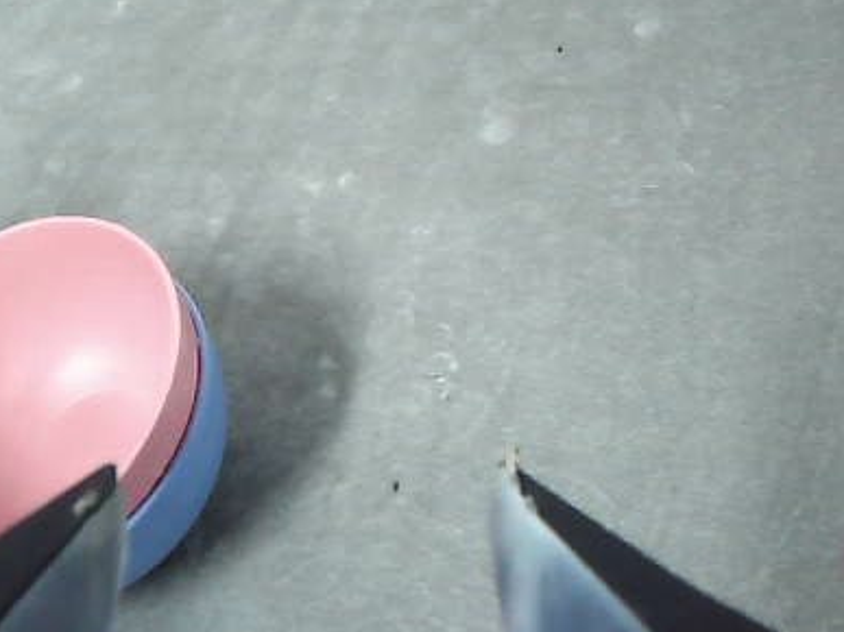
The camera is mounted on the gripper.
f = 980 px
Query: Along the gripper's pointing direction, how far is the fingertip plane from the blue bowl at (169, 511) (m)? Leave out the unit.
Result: 0.170
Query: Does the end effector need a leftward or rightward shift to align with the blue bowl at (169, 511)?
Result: left
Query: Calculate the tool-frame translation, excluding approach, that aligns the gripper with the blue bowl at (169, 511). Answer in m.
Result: left by 0.047, then down by 0.115
